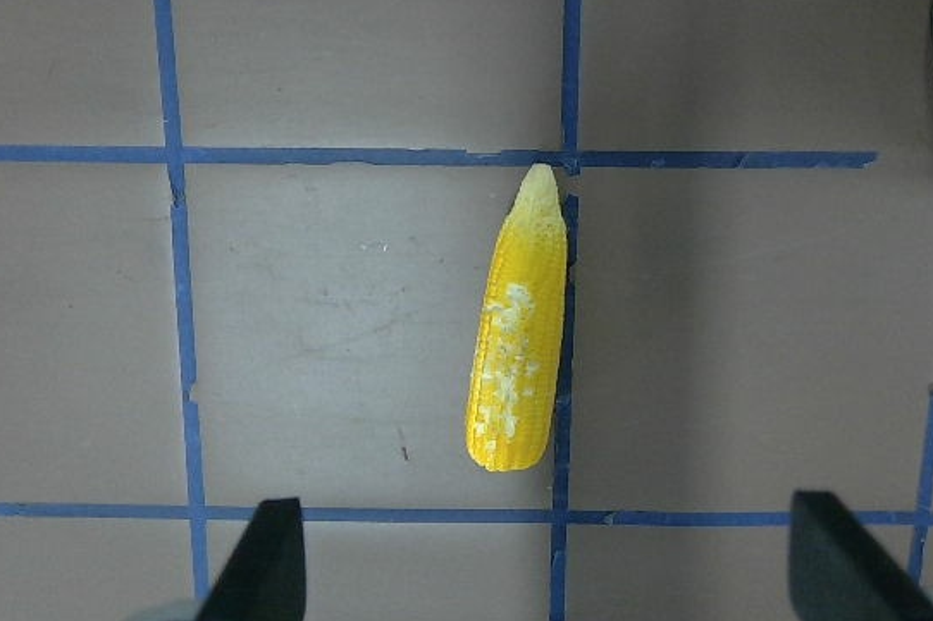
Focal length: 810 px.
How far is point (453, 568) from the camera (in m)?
0.530
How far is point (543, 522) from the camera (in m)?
0.521
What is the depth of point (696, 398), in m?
0.502
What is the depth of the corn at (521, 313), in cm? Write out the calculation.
True size ≈ 17.3 cm
Edge pixels: (501, 470), (540, 166)
Size in pixels = √((540 - 501)² + (470 - 166)²) = 306 px
Distance = focal length × true size / size in pixels = 810 × 17.3 / 306 = 45.8 cm
